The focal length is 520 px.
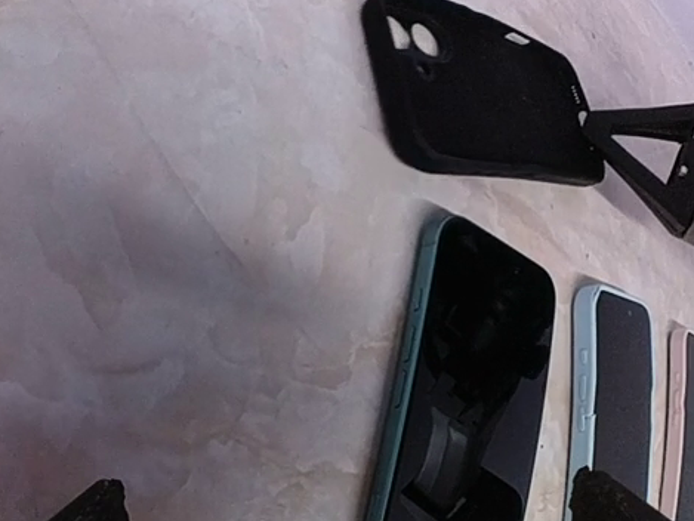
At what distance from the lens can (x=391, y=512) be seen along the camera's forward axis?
0.467ft

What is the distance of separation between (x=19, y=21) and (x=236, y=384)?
110 mm

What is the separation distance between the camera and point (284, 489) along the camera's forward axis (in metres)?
0.13

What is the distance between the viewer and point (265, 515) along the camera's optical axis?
125mm

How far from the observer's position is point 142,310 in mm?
117

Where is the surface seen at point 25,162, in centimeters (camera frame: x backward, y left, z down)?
(-10.5, 7.5, -2.3)

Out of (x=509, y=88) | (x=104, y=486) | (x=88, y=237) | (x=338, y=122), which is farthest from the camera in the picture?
(x=509, y=88)

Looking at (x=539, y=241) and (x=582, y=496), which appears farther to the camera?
(x=539, y=241)

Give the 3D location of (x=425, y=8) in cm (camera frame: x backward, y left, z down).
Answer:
(-19.6, -3.2, -10.3)

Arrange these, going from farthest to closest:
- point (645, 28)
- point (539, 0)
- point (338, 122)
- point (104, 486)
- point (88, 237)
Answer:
point (645, 28)
point (539, 0)
point (338, 122)
point (88, 237)
point (104, 486)

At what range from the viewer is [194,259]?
0.419 feet

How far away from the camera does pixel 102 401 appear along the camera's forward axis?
0.11 m

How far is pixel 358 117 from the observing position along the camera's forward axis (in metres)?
0.17

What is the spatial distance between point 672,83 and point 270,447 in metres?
0.55

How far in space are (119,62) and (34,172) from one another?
3.8 cm

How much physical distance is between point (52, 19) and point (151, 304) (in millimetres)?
80

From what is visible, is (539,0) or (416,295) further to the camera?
(539,0)

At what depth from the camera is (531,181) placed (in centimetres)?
22.8

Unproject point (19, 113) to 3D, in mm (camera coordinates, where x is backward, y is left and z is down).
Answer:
(-105, 78, -35)

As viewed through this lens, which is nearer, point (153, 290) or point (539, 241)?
point (153, 290)

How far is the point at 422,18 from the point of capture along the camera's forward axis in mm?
196

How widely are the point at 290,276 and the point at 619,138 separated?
27.7 cm

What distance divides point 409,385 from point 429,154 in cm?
7.8
